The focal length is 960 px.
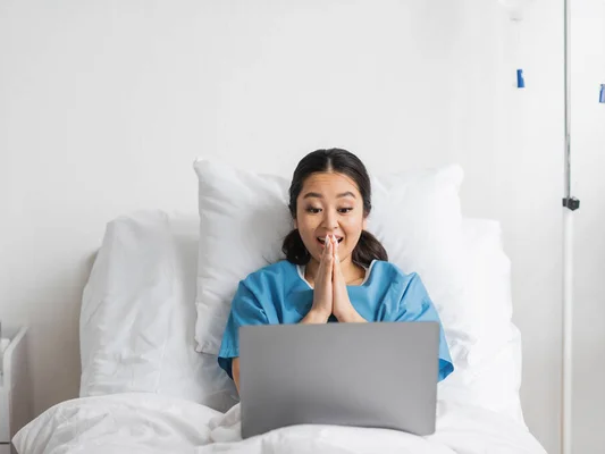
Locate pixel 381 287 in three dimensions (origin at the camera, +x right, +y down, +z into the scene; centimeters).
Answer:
(18, 14, 217)

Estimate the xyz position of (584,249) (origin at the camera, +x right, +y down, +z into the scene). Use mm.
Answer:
(811, 64, 2763)

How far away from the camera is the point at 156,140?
8.63 feet

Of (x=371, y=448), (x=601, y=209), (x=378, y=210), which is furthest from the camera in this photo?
(x=601, y=209)

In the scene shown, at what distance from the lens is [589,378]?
2.79 meters

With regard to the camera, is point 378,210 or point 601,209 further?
point 601,209

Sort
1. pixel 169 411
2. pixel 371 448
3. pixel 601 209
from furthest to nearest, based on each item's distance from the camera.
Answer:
pixel 601 209, pixel 169 411, pixel 371 448

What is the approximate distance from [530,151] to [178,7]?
1.07 meters

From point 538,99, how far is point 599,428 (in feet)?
3.21

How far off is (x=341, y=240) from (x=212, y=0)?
0.87 metres

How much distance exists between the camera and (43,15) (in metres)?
2.58

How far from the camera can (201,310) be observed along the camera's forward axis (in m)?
2.23

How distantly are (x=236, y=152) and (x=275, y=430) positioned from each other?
1.15 meters

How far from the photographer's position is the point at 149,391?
214 centimetres

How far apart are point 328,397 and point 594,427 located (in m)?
1.43

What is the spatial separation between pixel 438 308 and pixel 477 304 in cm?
11

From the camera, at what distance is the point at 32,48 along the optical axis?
2.58 m

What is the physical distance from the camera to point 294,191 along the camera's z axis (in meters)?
2.22

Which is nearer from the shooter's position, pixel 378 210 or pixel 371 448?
pixel 371 448

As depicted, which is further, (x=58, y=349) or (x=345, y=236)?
(x=58, y=349)

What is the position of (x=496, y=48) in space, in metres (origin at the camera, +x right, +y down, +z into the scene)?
(0.55, -0.50, 2.70)

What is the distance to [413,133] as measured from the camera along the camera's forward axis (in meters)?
2.71

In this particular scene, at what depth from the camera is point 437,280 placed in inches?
88.9
